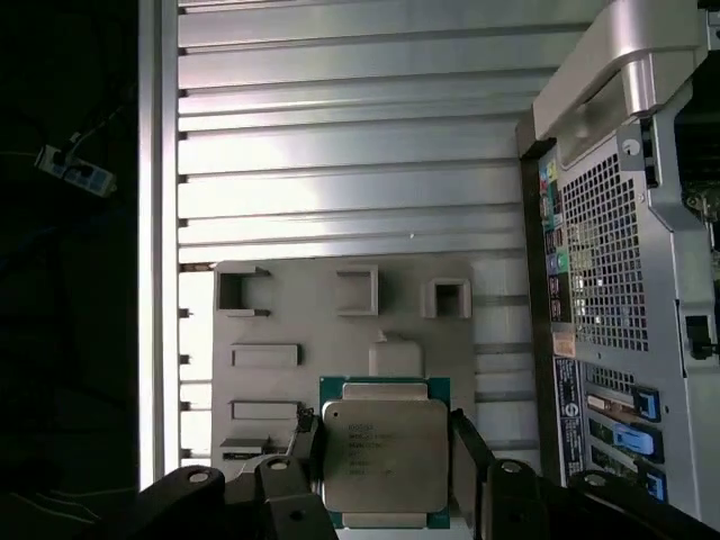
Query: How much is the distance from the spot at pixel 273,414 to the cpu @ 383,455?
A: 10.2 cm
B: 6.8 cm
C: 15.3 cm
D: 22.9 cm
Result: D
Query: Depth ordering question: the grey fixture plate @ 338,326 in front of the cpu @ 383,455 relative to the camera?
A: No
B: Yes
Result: A
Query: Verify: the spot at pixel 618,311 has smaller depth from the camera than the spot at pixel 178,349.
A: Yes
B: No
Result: A
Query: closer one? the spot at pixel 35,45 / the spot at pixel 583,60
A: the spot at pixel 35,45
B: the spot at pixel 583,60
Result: B
